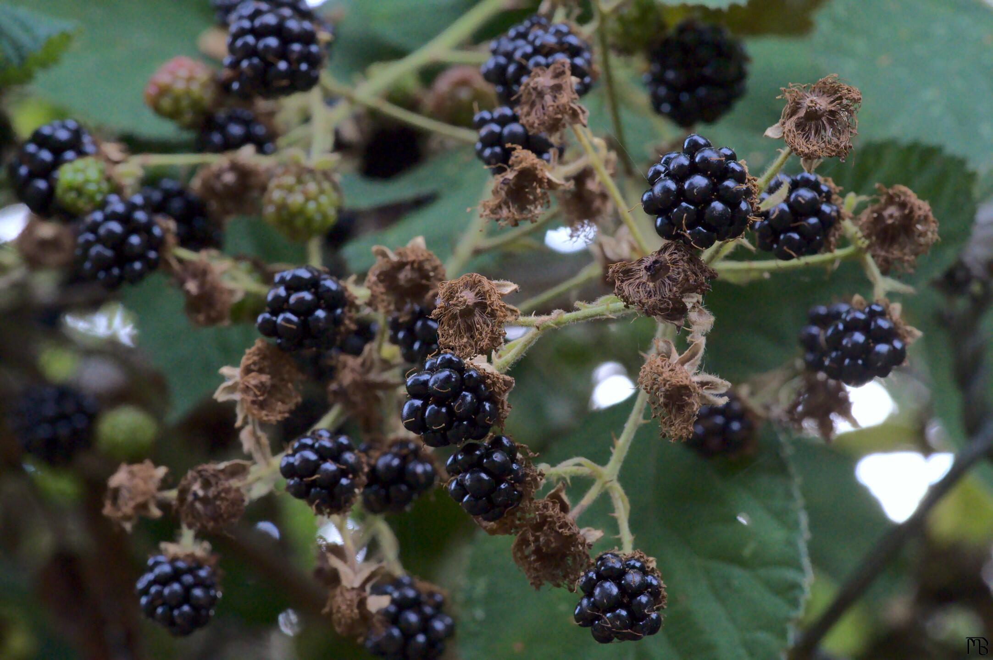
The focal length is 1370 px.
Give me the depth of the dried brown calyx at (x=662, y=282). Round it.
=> It's 22 centimeters away.
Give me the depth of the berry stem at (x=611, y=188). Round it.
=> It's 25 centimeters away.
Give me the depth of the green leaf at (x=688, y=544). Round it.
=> It's 28 centimeters away.
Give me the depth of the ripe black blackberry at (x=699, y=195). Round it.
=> It's 22 centimeters away.
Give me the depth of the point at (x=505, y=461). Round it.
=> It's 22 centimeters away.
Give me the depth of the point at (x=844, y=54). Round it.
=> It's 34 centimeters away.
